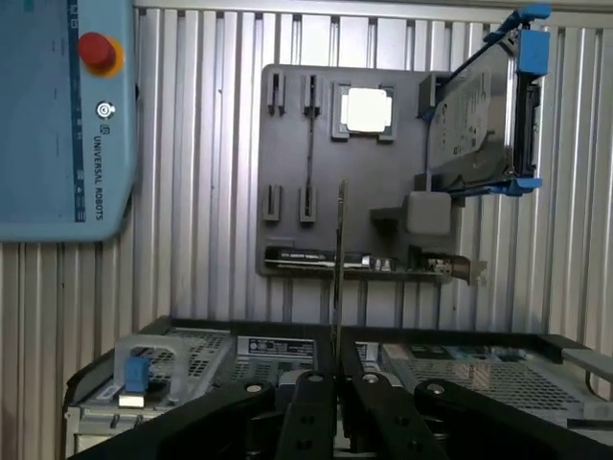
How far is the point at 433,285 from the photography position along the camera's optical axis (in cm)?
40.1

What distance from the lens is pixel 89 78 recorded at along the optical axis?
1.145 ft

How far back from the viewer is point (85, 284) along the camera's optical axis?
392mm

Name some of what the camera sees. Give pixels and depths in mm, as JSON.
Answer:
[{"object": "metal bracket", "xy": [364, 262], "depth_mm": 319}, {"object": "blue-ended carrier", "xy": [474, 106], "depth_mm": 285}]

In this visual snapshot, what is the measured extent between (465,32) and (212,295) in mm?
384

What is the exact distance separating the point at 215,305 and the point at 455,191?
25.9 cm

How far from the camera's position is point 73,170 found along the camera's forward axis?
358 millimetres

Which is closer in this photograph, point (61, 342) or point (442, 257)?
point (442, 257)

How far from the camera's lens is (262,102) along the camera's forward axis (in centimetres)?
38.5

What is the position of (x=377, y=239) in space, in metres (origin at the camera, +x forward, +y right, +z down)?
(0.389, 0.074, 0.005)

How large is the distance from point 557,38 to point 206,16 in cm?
37.1

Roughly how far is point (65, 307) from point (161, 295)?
102mm

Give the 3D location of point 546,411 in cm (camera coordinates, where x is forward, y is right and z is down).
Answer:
(25.3, 16.3, 12.0)

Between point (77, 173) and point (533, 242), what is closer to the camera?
point (77, 173)

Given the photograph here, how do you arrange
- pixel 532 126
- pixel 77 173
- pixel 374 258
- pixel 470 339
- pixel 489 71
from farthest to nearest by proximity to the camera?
pixel 470 339
pixel 77 173
pixel 374 258
pixel 489 71
pixel 532 126

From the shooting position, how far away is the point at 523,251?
0.40 meters

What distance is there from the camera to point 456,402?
0.09 meters

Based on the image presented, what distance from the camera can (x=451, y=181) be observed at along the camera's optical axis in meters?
0.33
